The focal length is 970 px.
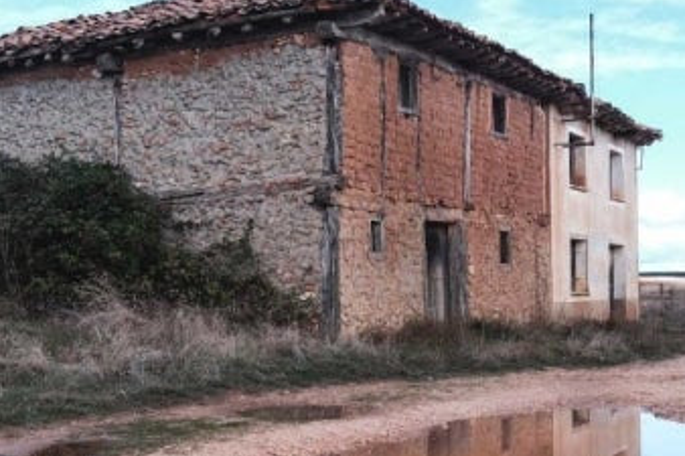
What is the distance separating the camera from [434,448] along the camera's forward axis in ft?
25.7

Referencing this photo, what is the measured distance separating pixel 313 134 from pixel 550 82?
23.3 ft

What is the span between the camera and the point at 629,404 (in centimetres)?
1052

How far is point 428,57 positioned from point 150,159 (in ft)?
16.2

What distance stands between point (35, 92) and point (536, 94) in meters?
10.1

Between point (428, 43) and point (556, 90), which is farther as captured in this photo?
point (556, 90)

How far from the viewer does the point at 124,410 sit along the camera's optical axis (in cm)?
902

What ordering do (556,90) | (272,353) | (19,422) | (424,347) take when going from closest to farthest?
1. (19,422)
2. (272,353)
3. (424,347)
4. (556,90)

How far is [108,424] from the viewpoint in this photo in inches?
327

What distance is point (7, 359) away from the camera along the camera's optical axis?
10.0 m

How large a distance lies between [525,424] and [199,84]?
27.7 ft

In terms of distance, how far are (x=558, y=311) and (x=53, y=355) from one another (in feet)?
42.9

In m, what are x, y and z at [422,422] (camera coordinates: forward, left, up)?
(8.93, -0.71, -1.77)

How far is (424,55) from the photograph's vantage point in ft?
54.1

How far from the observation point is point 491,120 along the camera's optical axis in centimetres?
1887

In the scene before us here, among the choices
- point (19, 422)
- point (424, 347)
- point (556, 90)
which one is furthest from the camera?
point (556, 90)

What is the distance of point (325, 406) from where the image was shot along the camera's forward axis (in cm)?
977

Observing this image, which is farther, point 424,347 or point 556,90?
point 556,90

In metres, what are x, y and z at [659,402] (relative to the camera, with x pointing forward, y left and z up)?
(10.65, -3.30, -1.84)

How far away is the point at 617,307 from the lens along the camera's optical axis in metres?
25.5

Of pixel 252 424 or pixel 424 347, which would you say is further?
pixel 424 347

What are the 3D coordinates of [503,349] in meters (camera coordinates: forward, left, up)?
(14.88, -2.38, -1.82)

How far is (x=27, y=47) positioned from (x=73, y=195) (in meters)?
3.37
